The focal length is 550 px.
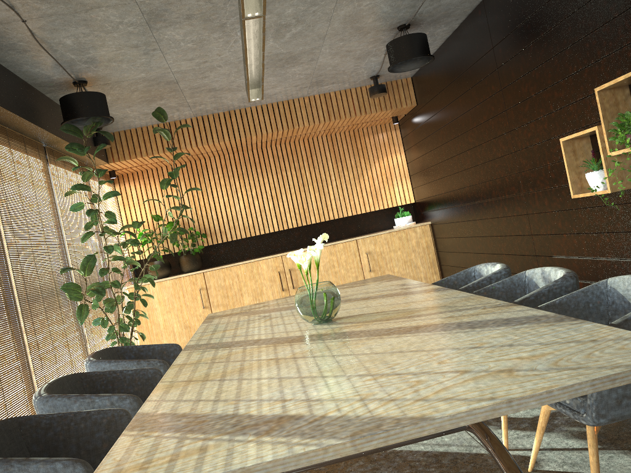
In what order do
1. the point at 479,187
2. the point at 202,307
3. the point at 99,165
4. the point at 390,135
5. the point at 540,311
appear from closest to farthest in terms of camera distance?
the point at 540,311 → the point at 479,187 → the point at 99,165 → the point at 202,307 → the point at 390,135

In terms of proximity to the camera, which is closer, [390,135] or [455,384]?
[455,384]

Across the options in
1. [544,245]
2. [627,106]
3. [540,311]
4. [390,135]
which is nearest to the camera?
[540,311]

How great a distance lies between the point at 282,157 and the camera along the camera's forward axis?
30.9 ft

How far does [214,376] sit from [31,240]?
3.58m

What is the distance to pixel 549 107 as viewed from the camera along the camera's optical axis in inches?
192

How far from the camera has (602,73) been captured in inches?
161

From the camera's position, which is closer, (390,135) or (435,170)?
(435,170)

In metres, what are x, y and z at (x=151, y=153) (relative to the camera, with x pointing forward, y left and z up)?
(7.90, 2.36, 1.20)

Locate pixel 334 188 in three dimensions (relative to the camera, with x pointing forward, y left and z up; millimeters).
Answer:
(9310, -331, 824)

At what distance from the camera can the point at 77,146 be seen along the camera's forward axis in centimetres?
572

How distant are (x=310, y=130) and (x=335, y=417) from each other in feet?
23.6

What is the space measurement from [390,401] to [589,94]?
11.9ft

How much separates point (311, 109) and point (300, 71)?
4.72 feet

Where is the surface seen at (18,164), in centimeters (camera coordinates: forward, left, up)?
(533, 289, 70)

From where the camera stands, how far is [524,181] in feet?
18.4

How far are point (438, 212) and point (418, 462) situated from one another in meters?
5.51

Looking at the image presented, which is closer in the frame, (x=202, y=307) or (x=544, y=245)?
(x=544, y=245)

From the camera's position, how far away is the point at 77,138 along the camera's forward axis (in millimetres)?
6616

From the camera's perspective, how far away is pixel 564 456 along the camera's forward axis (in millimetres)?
3006

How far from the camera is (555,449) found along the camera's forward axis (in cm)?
310

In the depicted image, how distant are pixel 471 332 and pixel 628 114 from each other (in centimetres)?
215

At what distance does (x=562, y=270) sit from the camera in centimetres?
343
